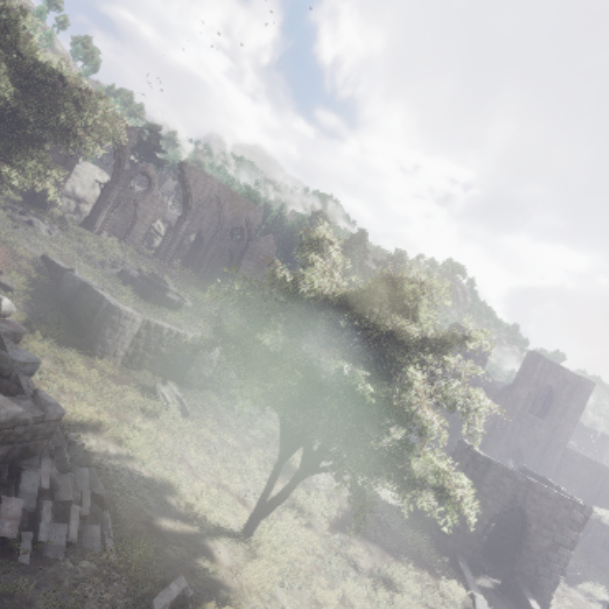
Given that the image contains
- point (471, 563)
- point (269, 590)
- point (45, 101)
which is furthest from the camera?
point (471, 563)

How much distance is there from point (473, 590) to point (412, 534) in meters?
3.15

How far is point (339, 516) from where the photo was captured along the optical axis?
68.6ft

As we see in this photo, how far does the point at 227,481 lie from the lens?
19686mm

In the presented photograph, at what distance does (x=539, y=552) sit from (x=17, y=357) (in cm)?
2265

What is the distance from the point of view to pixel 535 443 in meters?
42.8

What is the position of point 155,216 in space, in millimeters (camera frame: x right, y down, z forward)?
(-13555, -8084, 50728)

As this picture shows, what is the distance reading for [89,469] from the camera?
48.8 feet

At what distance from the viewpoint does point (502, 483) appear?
2365cm

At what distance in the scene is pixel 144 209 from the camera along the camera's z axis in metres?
49.6

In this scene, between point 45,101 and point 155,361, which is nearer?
point 45,101

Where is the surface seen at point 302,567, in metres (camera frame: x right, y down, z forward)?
(0.00, 8.41, 16.72)

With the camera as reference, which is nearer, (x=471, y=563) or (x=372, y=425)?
(x=372, y=425)

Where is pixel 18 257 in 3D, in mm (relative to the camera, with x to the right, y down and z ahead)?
(-14647, -2370, 28970)

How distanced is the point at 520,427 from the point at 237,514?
3306 centimetres

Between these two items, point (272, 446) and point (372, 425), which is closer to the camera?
point (372, 425)

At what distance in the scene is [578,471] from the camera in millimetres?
42077

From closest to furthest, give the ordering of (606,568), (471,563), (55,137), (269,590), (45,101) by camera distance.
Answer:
(269,590) → (45,101) → (55,137) → (471,563) → (606,568)

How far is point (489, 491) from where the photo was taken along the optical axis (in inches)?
933

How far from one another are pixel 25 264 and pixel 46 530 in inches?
769

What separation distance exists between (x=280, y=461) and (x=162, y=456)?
4.56m

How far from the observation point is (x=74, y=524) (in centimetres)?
1228

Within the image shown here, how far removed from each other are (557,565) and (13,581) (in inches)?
874
